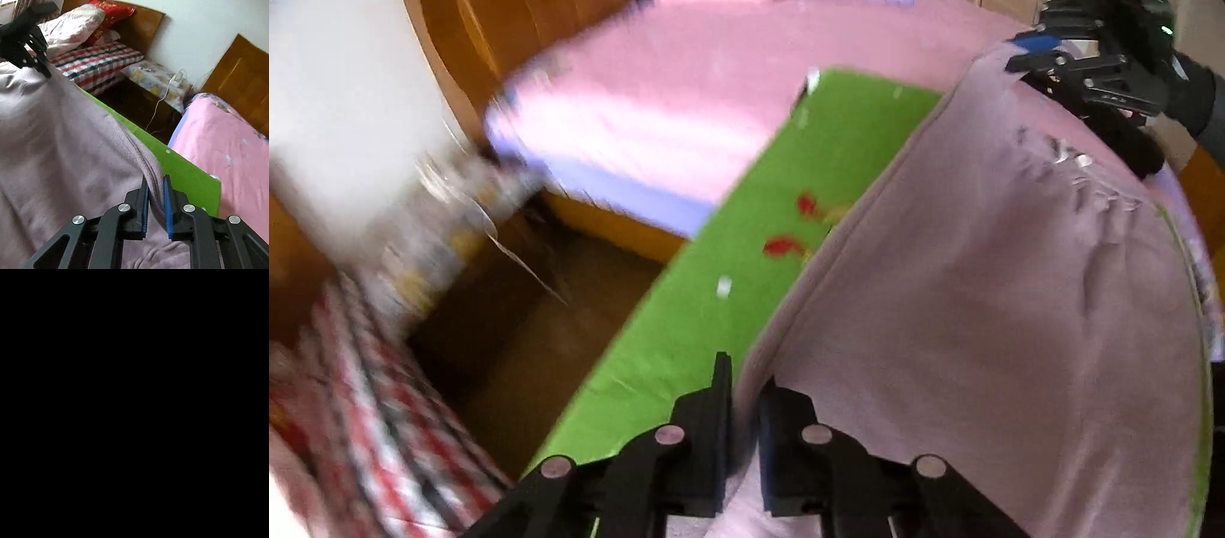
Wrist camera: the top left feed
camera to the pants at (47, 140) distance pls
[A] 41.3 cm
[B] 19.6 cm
[B]

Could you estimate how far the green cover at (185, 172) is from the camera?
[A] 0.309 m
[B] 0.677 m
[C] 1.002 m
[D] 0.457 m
[A]

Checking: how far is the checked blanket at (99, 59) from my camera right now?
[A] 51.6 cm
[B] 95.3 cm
[B]

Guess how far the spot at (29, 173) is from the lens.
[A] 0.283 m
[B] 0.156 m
[B]

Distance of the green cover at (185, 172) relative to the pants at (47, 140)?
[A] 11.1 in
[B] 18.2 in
[A]

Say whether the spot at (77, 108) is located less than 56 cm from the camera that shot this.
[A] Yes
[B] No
[A]

